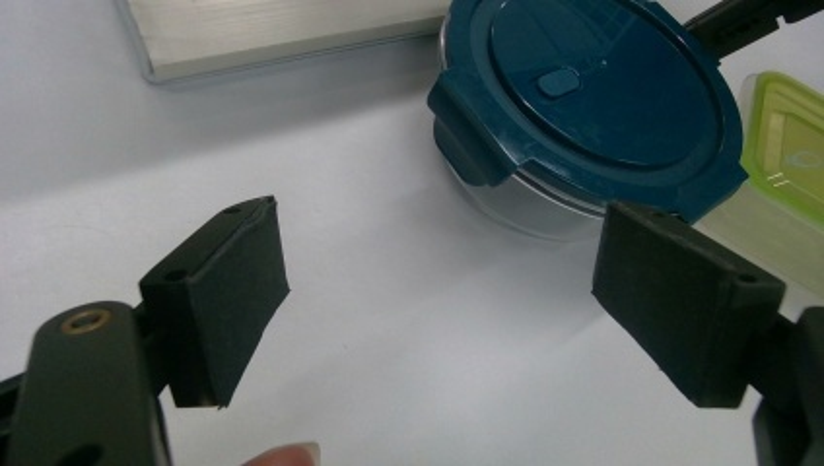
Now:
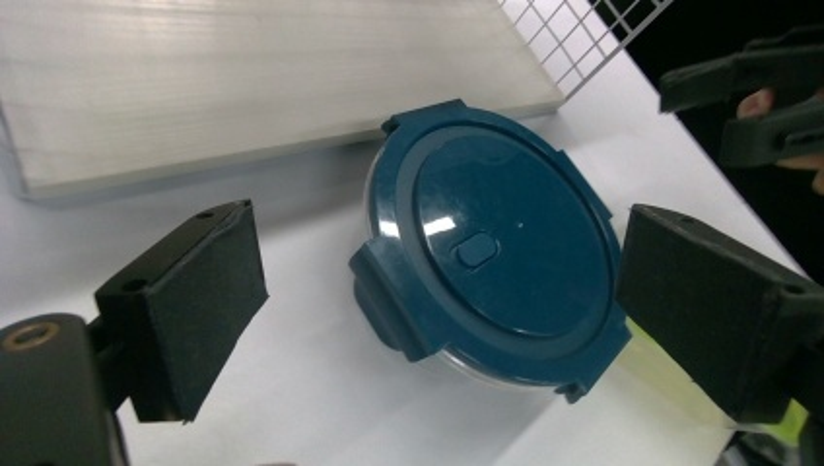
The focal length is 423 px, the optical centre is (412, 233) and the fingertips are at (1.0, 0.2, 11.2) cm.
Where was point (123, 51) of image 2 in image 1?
out of view
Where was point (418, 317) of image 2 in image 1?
[497, 134]
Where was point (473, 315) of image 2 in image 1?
[556, 140]
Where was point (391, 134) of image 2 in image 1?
out of view
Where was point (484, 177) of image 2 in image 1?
[562, 20]
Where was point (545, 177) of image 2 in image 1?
[629, 21]
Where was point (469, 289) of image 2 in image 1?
[552, 117]
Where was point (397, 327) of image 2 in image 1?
[478, 156]
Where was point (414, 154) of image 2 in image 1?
[487, 1]
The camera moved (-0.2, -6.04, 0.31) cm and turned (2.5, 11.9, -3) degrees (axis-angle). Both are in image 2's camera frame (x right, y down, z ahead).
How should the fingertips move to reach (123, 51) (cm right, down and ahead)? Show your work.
In image 1: out of view, so can't triangulate
Depth by eye ≈ 21.5 cm
Right of the camera ≈ -14.8 cm
Down from the camera ≈ -9.4 cm
From the fingertips = (right, down, depth) - fingertips = (-14.8, -9.4, 21.5) - (1.0, 0.2, 11.2) = (-15.8, -9.6, 10.3) cm
Would the fingertips close on that exact spot? no
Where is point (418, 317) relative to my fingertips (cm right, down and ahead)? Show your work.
In image 1: (497, 134)
Lens distortion: small
Corrected for the turn = (497, 134) rotated by (-2.5, -11.9, 3) degrees = (412, 157)
Disparity in y = 157 - 317 = -160 px
Pixels from centre = 157 - 233 = -76 px
Depth = (focal length × move down - pixels from centre × move ahead) / disparity = (423 × (-6.04) - (-76) × 0.31) / (-160) = (-2554.92 - (-23.56)) / (-160) = -2531.36 / (-160) = 15.8 cm
Right of the camera = (x - centre x) × depth / focal length = (418 - 412) × 15.8 / 423 = 0.2 cm
Down from the camera = (y - centre y) × depth / focal length = (317 - 233) × 15.8 / 423 = 3.1 cm
From the fingertips = (right, down, depth) - fingertips = (0.2, 3.1, 15.8) - (1.0, 0.2, 11.2) = (-0.8, 2.9, 4.6) cm
Would the fingertips close on that exact spot? no
